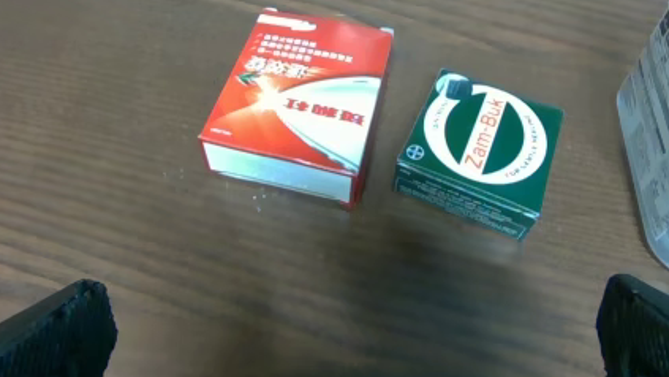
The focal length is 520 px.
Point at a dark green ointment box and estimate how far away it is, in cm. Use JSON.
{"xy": [478, 151], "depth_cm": 22.6}
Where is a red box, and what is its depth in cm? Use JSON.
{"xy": [288, 122], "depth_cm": 22.7}
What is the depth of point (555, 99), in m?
0.282
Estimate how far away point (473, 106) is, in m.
0.239
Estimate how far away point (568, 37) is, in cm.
31.4
